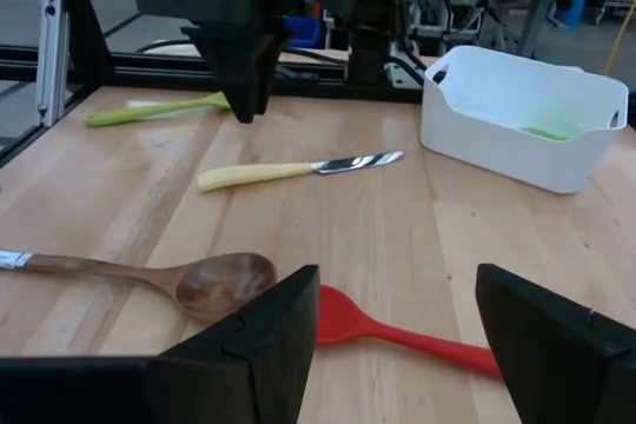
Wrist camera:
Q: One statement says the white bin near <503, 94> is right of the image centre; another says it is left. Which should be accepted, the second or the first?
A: The first
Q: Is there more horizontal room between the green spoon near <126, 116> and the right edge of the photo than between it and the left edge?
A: Yes
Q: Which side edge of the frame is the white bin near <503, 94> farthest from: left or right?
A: Left
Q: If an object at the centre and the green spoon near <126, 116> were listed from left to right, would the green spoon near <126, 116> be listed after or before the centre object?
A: Before
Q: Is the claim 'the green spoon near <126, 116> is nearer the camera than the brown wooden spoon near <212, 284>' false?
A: Yes
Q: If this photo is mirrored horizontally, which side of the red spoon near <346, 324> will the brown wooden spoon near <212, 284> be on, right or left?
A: Right
